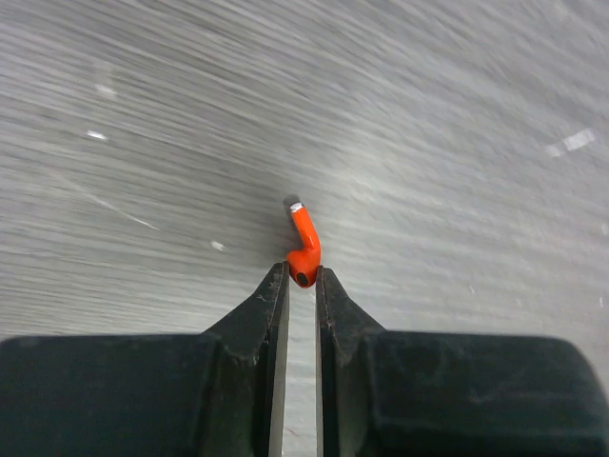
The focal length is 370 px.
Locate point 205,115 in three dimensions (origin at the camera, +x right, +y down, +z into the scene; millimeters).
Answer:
(-33, -38, 123)

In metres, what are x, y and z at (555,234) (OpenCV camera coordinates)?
(0.125, 0.002, 0.184)

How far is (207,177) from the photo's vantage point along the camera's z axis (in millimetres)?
132

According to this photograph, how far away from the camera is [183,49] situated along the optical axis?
113mm

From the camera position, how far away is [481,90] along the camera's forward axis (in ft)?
0.46

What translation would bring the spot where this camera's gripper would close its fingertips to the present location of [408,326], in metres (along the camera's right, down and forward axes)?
(0.055, 0.032, 0.038)

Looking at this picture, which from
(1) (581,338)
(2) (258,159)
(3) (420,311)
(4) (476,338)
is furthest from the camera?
(1) (581,338)

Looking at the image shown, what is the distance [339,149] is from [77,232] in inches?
3.86

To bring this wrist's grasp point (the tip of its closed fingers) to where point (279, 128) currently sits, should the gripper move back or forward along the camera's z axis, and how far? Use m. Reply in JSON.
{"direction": "back", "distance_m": 0.019}

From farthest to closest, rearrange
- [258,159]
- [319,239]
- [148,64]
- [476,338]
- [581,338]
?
[581,338], [319,239], [258,159], [148,64], [476,338]

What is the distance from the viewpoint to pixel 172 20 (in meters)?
0.11

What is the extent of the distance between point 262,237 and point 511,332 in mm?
157

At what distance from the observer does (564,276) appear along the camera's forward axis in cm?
19.9

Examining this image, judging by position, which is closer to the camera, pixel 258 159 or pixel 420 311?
pixel 258 159

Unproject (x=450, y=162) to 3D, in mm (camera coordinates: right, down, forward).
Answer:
(60, -28, 152)

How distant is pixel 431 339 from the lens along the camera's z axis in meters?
0.03

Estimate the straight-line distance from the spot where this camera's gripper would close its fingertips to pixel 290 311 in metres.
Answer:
0.03

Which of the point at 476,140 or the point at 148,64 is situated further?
the point at 476,140

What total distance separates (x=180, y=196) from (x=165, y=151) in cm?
1.7

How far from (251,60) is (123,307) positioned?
0.10m

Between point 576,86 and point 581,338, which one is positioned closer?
point 576,86

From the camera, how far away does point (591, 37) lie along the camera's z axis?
0.14 metres

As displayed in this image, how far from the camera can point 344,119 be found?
5.28 inches

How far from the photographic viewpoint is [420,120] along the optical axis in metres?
0.14

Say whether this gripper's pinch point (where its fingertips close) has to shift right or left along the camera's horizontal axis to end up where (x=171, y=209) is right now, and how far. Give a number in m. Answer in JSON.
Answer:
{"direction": "left", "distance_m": 0.046}

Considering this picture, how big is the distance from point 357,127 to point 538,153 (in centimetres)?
8.6

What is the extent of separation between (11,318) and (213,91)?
113 mm
